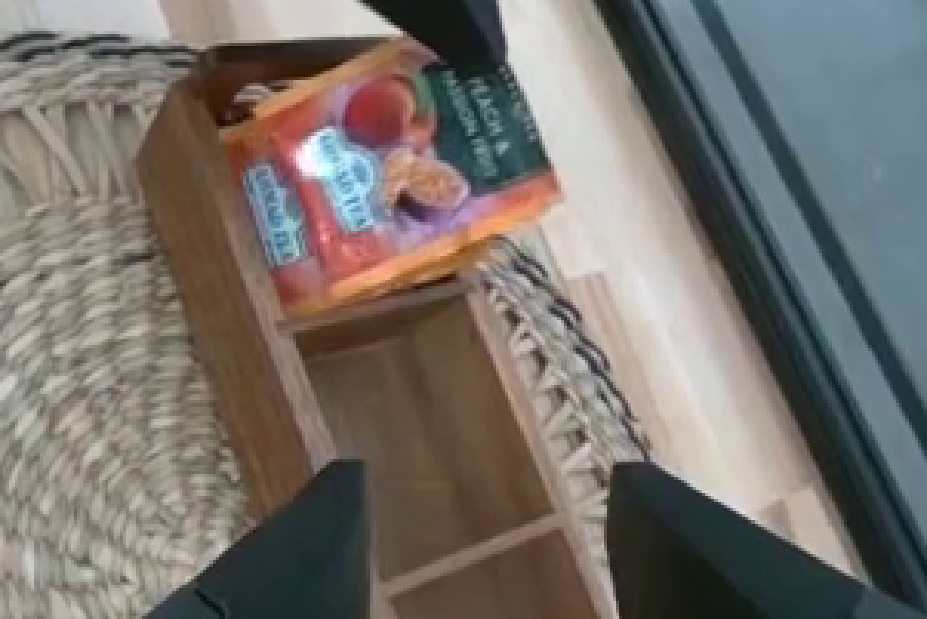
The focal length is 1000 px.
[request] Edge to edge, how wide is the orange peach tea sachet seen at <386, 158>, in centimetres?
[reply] 9.1 cm.
